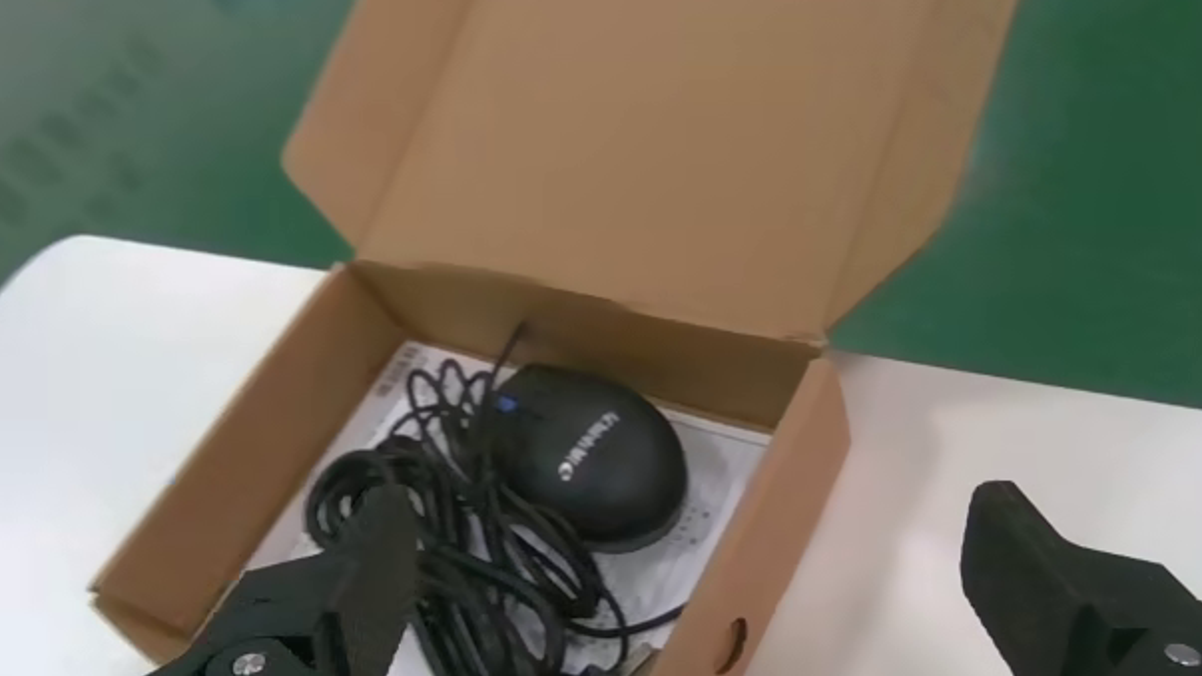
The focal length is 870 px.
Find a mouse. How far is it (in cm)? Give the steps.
Position in the image: (587, 453)
Opposite edges: (547, 508), (634, 392)
Size in the image = sqrt((634 - 547)^2 + (508 - 392)^2) = 145 px
Real size: about 4.9 cm
Depth = focal length * real size / size in the image = 870 * 4.9 / 145 = 29.4 cm
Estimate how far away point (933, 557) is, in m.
0.265
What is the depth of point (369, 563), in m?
0.128
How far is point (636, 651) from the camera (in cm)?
27.7
